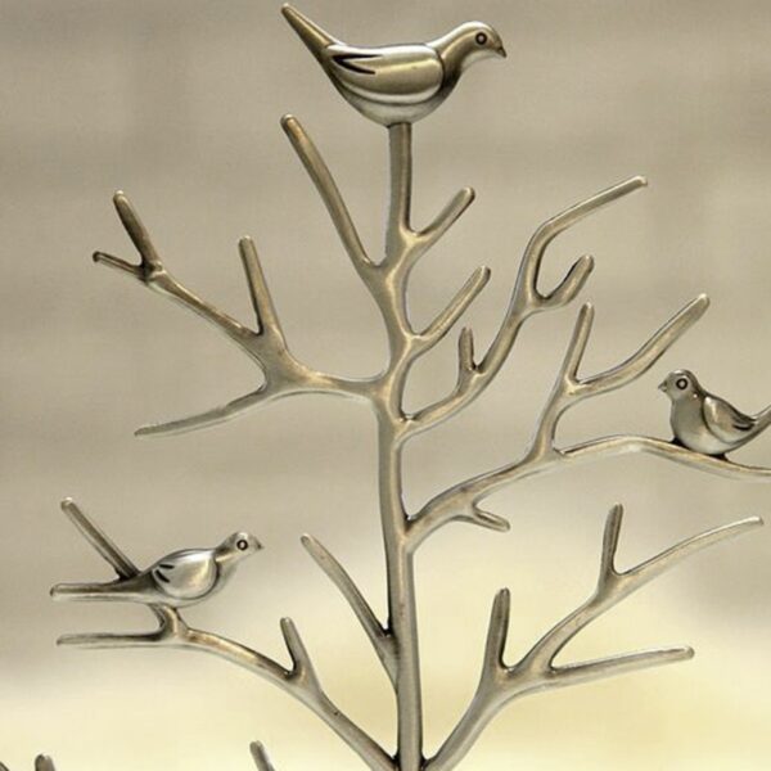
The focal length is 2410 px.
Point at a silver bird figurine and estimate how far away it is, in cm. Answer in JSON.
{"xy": [172, 577], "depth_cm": 53.2}
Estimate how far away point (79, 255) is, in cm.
67.9
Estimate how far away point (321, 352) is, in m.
0.670
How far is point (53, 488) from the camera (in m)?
0.687
